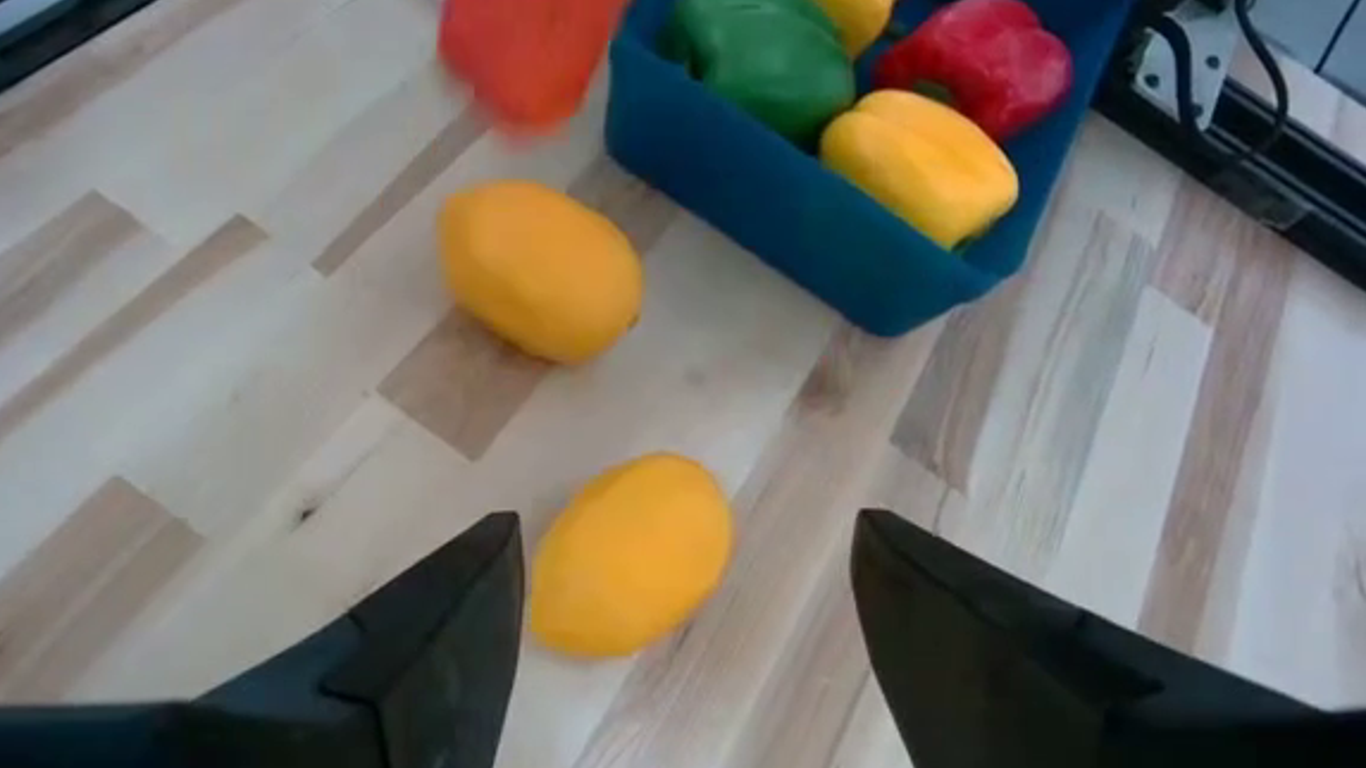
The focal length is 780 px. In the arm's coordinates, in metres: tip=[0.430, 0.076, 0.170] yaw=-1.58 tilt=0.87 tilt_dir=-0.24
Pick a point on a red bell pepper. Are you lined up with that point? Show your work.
Red bell pepper: at (980, 53)
Going straight down, the gripper lands at: (515, 702)
Gap right in the image ≈ 0.178 m
Gap up in the image ≈ 0.271 m
Image right, in the arm's axes = (cos(yaw), sin(yaw)) = (cos(-1.58), sin(-1.58)) = (-0.009, -1.000)
Image up, in the arm's axes = (-sin(yaw), cos(yaw)) = (1.000, -0.009)
Move = gap right * image right + gap up * image up = 0.178 * (-0.009, -1.000) + 0.271 * (1.000, -0.009) = (0.269, -0.180) m
Goal = tip + move = (0.430, 0.076) + (0.269, -0.180) = (0.699, -0.104) m
Length of the move = sqrt(0.269^2 + (-0.180)^2) = 0.324 m
Lined up (within 0.02 m)? 0.324 >= 0.02, so no
